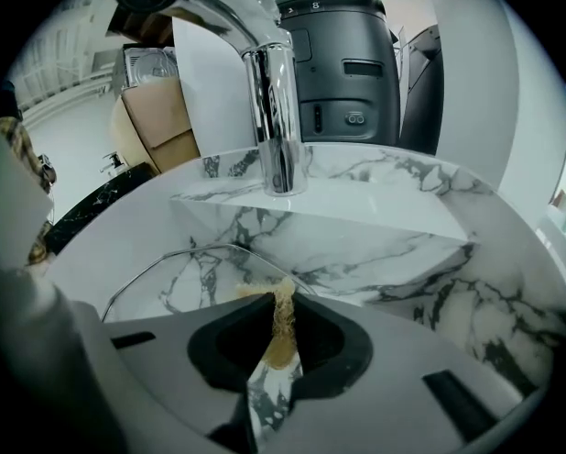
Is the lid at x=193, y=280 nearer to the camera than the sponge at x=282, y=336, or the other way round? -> sponge
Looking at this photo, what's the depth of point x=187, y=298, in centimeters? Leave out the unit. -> 18.5
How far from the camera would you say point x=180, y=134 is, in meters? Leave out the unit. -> 0.429
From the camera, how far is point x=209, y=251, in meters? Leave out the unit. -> 0.256
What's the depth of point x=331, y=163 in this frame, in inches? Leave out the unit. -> 5.8
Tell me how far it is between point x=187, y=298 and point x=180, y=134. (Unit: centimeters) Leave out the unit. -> 61.6
